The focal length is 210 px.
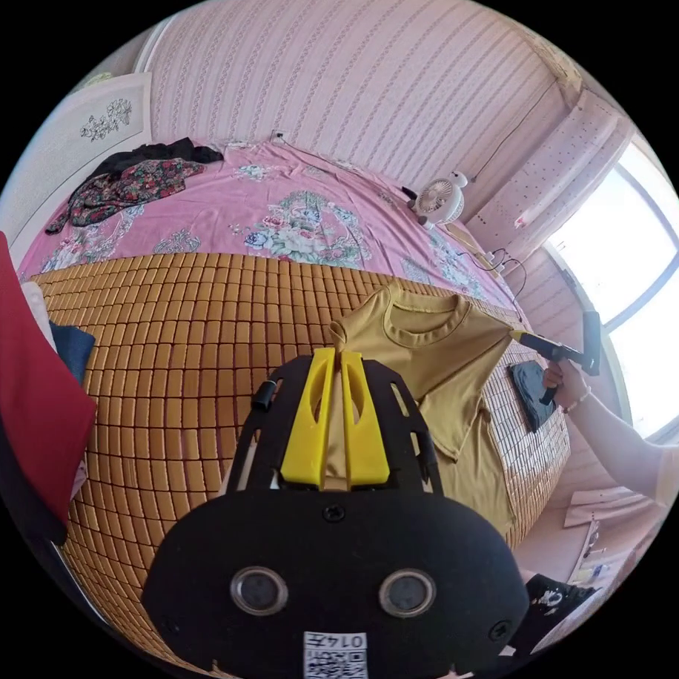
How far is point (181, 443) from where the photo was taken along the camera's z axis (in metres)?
0.201

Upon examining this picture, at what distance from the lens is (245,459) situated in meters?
0.062

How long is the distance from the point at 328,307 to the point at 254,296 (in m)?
0.140

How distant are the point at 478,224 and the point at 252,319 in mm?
2086

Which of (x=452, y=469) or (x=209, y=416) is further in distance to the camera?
(x=452, y=469)

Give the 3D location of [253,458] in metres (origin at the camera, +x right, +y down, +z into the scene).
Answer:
(-0.030, 0.041, 0.062)

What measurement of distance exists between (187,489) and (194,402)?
4.58 inches

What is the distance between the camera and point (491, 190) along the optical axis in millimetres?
1270

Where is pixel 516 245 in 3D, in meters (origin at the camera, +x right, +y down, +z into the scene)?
(1.395, -0.762, 1.201)

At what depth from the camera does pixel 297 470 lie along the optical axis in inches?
2.34

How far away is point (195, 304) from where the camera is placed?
11.86 inches

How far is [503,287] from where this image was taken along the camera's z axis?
3.236 ft

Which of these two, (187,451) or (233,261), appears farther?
(233,261)

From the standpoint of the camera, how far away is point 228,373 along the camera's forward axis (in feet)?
0.890

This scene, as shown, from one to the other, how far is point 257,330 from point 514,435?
2.357ft

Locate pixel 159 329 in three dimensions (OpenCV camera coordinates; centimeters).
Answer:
(-28.1, -1.8, 25.5)

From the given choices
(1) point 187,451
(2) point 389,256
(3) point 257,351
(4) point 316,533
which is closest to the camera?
(4) point 316,533

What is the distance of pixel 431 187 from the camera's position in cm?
80.7

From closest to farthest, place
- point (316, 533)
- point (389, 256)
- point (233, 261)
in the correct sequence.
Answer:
1. point (316, 533)
2. point (233, 261)
3. point (389, 256)

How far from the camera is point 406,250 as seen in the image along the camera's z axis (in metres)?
0.659

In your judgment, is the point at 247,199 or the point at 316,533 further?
the point at 247,199

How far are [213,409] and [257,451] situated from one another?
230 millimetres
